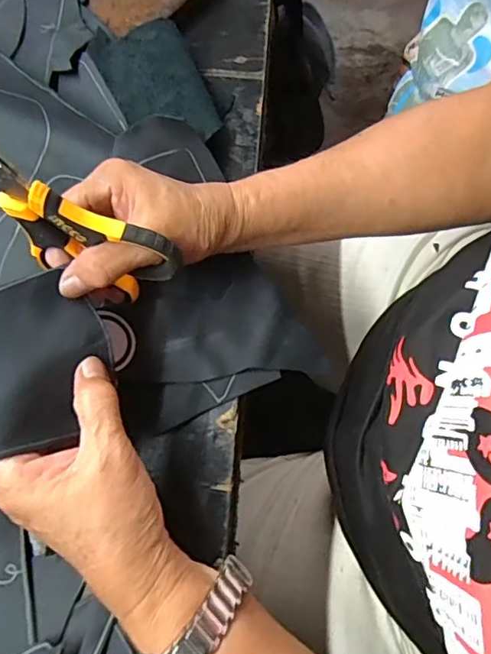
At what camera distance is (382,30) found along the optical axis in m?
1.284

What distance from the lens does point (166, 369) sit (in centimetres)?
35.3

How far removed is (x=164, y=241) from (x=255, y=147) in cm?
14.8

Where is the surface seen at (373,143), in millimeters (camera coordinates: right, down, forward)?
(82, -118, 336)

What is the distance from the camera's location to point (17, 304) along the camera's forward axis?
0.301m

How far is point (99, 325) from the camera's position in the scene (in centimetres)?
31.6

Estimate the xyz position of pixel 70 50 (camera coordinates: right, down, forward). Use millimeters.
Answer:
(-133, -211, 389)

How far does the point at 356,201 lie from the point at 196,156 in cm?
12.0

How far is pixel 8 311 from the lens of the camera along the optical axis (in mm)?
298

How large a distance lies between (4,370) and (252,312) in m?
0.152

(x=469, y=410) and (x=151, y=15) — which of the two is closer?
(x=469, y=410)

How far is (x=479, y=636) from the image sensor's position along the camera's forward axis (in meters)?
0.221

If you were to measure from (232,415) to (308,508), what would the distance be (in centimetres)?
16.9

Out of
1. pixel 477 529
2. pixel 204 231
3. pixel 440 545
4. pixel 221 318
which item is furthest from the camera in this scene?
pixel 221 318

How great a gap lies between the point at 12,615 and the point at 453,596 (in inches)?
9.20

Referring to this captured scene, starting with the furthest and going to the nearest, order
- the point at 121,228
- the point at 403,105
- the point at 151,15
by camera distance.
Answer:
the point at 403,105
the point at 151,15
the point at 121,228

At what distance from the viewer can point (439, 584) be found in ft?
0.817

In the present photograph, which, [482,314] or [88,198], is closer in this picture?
[482,314]

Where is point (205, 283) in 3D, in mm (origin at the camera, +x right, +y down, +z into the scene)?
(-27, -31, 368)

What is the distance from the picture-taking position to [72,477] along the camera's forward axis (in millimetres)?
275

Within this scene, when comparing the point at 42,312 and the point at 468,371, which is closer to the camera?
the point at 468,371

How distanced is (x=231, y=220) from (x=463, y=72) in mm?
336

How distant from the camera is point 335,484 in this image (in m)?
0.423
